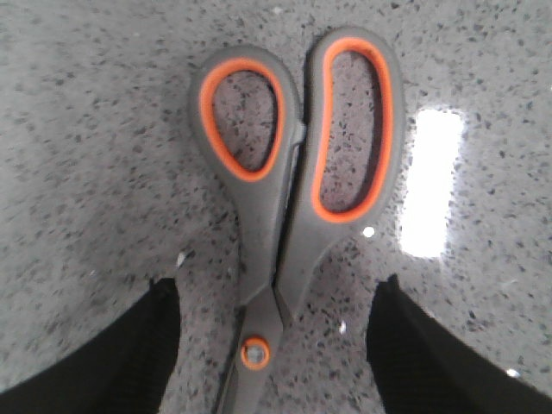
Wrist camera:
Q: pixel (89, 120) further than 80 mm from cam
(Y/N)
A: Y
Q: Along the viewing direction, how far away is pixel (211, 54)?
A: 15.6 cm
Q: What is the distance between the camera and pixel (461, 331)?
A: 15.8 cm
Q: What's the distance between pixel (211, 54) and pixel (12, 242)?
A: 10.8 cm
